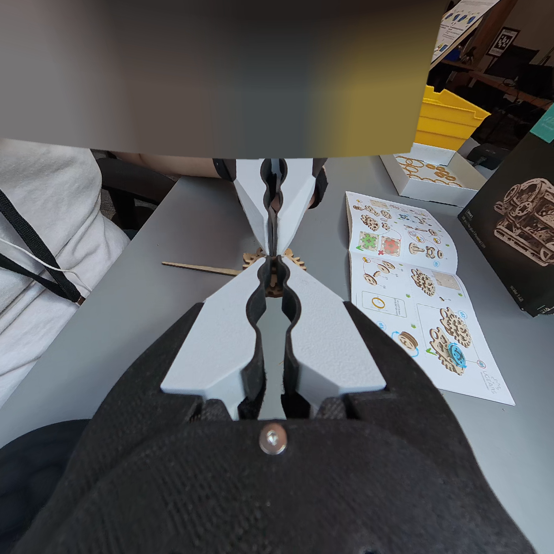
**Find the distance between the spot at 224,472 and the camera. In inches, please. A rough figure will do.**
About 2 inches

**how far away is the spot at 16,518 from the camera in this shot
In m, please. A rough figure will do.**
About 0.11 metres

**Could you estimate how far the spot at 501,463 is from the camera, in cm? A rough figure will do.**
About 17 centimetres

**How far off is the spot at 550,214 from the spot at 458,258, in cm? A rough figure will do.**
About 9 centimetres

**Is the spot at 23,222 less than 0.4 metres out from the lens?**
Yes

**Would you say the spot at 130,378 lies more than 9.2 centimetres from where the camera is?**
No

